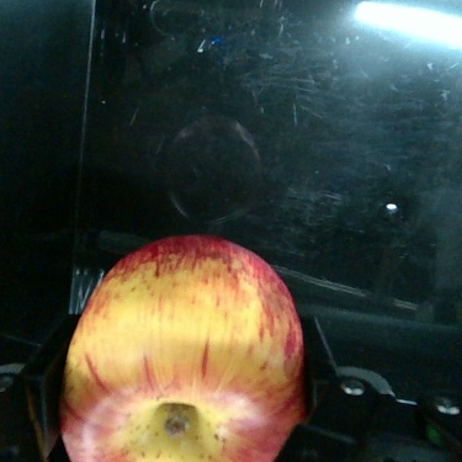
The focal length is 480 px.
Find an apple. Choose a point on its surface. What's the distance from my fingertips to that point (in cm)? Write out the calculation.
Where the fingertips would meet: at (189, 352), depth ≈ 16.4 cm
Apple: at (184, 364), depth ≈ 11.2 cm
Forward = object depth - fingertip depth = 11.2 - 16.4 = -5.2 cm
Right of the fingertips ≈ 0.2 cm
Down from the fingertips ≈ -1.7 cm
Total distance = sqrt(forward^2 + right^2 + down^2) = sqrt((-5.2)^2 + 0.2^2 + (-1.7)^2) = 5.5 cm
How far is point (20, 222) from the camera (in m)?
0.172
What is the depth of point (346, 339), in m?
0.251
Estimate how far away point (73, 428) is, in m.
0.118
